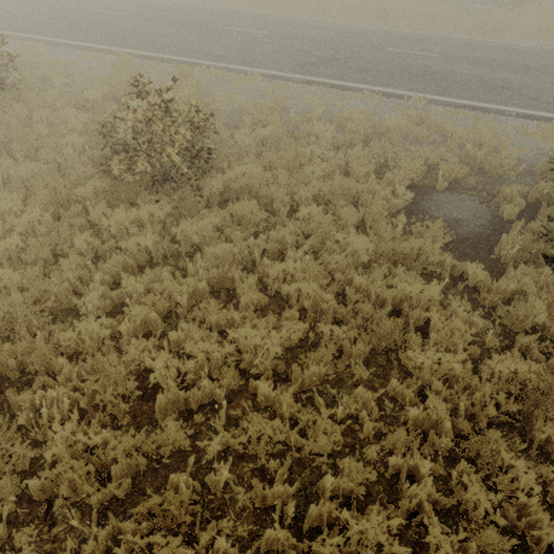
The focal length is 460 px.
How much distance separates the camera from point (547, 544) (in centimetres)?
458

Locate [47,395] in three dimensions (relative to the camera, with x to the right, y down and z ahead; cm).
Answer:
(-250, 127, 495)

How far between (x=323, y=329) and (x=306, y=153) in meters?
4.71

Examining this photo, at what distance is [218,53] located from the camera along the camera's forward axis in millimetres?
14024

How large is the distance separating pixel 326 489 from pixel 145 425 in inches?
81.3

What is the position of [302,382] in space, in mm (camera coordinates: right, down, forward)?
(294, 1235, 5509)

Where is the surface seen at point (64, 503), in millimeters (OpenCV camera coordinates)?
(-1978, 2089, 4286)

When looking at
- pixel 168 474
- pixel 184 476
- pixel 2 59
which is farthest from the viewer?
pixel 2 59

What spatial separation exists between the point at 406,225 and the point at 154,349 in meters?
5.06

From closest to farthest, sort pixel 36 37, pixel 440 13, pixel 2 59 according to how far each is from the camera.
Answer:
pixel 2 59 < pixel 36 37 < pixel 440 13

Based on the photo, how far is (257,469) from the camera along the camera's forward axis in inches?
192

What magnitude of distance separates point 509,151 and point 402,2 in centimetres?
1518

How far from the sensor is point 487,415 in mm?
5383

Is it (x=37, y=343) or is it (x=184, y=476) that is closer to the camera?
(x=184, y=476)

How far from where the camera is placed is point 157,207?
23.5 feet

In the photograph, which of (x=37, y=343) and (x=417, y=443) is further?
(x=37, y=343)

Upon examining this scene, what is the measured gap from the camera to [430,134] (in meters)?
10.5

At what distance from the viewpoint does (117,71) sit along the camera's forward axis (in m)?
11.7

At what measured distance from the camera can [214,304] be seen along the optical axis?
5.96 m

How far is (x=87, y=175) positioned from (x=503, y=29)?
19.0m

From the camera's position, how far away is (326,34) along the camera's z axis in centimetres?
1613

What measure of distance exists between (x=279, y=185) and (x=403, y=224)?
236 centimetres

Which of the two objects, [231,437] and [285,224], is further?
[285,224]
